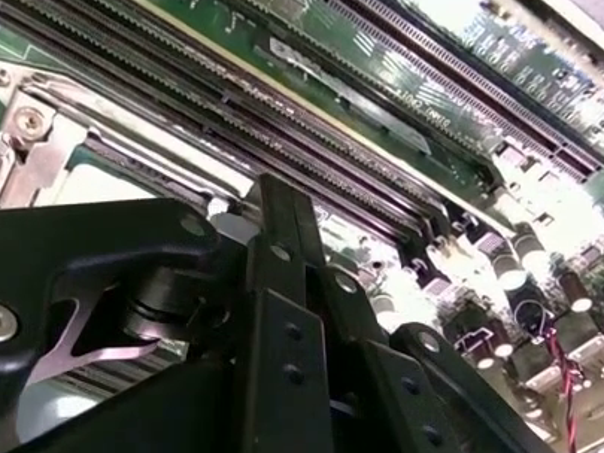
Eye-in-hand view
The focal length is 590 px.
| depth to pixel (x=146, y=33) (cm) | 14.6 |
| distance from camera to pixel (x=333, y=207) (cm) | 17.6 |
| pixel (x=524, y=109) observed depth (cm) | 15.4 |
